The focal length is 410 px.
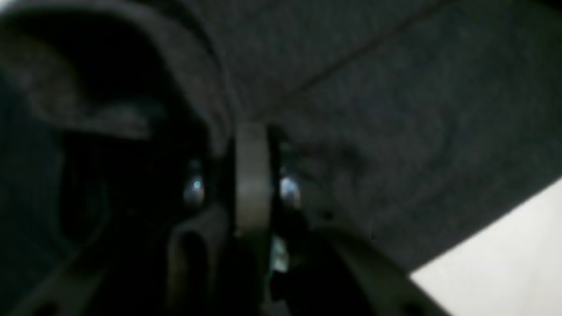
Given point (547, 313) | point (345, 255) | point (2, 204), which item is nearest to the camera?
point (345, 255)

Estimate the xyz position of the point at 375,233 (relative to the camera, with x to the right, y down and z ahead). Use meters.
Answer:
(0.040, 0.033, 0.183)

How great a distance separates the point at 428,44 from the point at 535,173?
0.254 ft

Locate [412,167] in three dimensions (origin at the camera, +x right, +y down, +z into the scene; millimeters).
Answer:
(56, 5, 187)

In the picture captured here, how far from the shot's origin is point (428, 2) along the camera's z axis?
19.7 centimetres

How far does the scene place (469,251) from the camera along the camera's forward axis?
208mm

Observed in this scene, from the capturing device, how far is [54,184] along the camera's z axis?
0.158 m

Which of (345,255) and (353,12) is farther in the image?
(353,12)

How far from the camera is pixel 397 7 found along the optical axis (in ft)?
0.637

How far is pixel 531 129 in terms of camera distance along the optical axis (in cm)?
20.1

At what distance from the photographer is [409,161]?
0.187 metres

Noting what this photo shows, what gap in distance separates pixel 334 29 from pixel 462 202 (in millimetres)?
96

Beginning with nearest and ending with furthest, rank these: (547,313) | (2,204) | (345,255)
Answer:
(345,255)
(2,204)
(547,313)

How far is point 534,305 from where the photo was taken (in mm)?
213

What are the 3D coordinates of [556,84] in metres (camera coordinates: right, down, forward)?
(0.125, -0.033, 0.205)

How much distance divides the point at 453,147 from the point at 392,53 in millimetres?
49

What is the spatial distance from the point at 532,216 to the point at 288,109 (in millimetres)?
130

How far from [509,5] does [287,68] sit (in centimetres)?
11.1

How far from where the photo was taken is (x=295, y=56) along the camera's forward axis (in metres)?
0.182

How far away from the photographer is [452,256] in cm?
20.8

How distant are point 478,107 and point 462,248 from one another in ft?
0.222

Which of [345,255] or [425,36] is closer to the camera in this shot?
[345,255]
